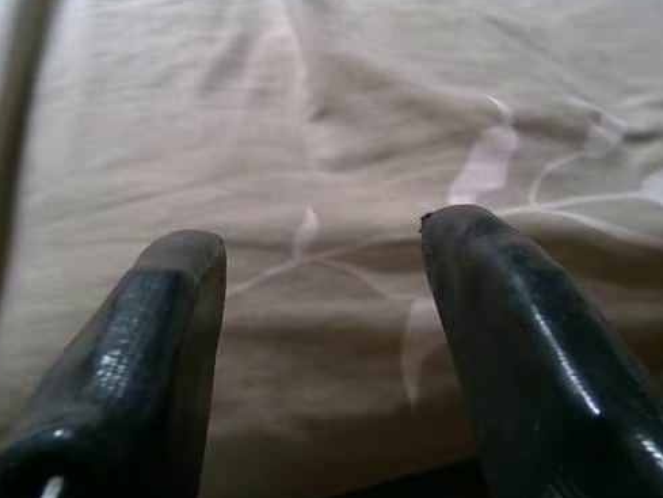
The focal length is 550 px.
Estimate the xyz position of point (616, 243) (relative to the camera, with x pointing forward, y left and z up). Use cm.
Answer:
(22.3, -11.7, 0.2)

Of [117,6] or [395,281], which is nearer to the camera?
[395,281]

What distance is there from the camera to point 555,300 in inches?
2.58

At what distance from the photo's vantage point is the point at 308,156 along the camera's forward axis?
231 mm

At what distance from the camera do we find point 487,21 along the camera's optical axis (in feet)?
0.908

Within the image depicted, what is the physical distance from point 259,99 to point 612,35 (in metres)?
0.182

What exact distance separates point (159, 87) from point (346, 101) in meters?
0.087

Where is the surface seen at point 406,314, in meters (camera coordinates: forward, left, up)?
(0.211, -0.028, -0.025)

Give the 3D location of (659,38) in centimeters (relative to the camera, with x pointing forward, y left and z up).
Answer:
(27.4, -16.6, 10.7)

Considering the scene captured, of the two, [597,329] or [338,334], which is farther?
[338,334]

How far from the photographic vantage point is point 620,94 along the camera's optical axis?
0.834ft

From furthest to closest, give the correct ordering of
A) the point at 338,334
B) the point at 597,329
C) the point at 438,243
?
the point at 338,334
the point at 438,243
the point at 597,329

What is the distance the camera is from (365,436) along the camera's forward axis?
0.218 metres

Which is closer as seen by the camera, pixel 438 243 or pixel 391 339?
pixel 438 243

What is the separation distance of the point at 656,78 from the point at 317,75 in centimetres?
16.3

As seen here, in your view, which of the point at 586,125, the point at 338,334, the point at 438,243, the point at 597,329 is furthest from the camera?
the point at 586,125

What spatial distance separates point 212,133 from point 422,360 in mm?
130

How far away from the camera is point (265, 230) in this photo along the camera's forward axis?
214 mm

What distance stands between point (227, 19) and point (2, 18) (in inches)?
4.34

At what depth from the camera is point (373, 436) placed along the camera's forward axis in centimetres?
22.0

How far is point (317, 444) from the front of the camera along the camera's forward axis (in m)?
0.213

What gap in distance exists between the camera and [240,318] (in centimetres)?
20.3
